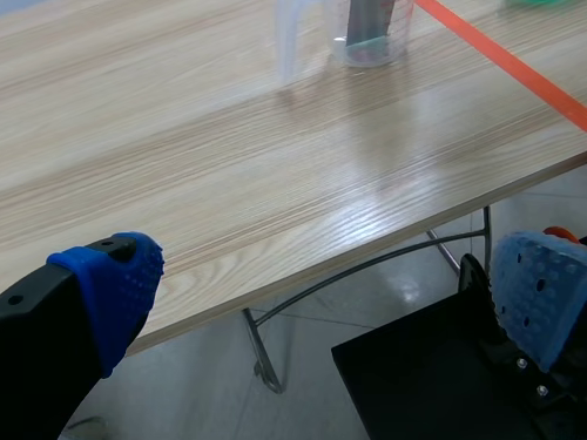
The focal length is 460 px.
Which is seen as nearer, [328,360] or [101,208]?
[101,208]

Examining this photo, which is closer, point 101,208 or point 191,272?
point 191,272

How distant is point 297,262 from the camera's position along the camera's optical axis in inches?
12.42

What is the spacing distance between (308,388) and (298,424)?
7.6 centimetres

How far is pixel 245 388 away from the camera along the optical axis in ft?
3.333

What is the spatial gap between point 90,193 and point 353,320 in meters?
0.798

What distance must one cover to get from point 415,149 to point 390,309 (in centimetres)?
77.3

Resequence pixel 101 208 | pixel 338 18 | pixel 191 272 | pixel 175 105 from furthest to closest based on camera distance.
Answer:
pixel 175 105, pixel 338 18, pixel 101 208, pixel 191 272

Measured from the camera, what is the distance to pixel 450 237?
0.919 meters

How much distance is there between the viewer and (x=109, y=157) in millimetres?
417

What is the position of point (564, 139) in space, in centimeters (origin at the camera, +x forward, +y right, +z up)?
(35.0, 20.5, 6.1)

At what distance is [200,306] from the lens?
30.5 centimetres

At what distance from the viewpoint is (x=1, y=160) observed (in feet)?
1.448

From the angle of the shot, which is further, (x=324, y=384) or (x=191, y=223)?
(x=324, y=384)

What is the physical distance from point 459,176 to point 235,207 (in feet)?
0.555

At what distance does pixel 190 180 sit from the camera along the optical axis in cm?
38.2

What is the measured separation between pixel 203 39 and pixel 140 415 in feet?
2.777

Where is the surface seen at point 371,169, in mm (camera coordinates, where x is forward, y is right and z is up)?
(359, 60, 39)

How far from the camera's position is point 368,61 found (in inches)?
17.13

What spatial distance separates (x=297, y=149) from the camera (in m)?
0.386

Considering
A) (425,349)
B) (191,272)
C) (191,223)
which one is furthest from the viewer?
(425,349)

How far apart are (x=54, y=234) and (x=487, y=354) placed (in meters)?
0.427

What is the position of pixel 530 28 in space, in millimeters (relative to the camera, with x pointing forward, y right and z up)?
(444, 225, 183)
